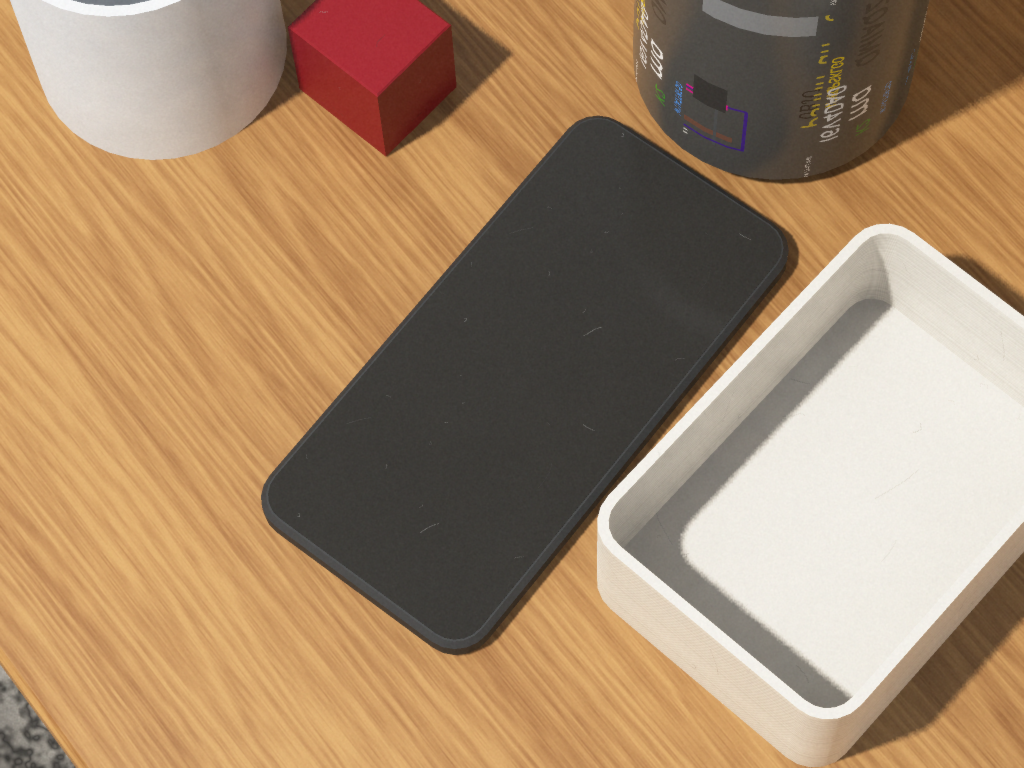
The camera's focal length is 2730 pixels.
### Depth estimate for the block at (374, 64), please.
Roughly 28.6 inches from the viewpoint.

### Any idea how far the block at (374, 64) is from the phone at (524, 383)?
It comes to 3.7 inches.

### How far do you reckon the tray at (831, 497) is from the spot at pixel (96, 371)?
Best guess: 7.8 inches.

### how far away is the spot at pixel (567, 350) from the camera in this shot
Approximately 28.3 inches.

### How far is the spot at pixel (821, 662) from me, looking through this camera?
Close to 27.1 inches.

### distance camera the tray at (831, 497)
Roughly 27.8 inches.

